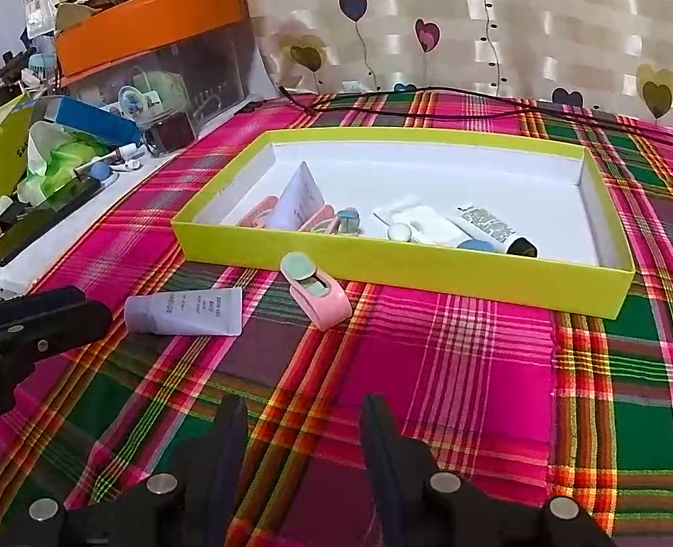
Distance from the lilac tube @ (x=187, y=313) to the pink paper punch @ (x=316, y=292) (inches)? Roughly is fine. 3 inches
Distance from the lime-green shallow box @ (x=395, y=271) to the surface at (x=4, y=194) (inches)? Roughly is fine. 24 inches
Distance from the surface at (x=441, y=181) to the surface at (x=334, y=5) (inches)? Roughly is fine. 14 inches
Distance from the surface at (x=612, y=461) to the surface at (x=244, y=398) (inches)? Roughly is fine. 7 inches
Distance from the surface at (x=618, y=274) to the surface at (x=539, y=488) (inches)? Roughly is fine. 4 inches
What's the depth to the surface at (x=441, y=181) (inches)? Roughly is fine. 12 inches
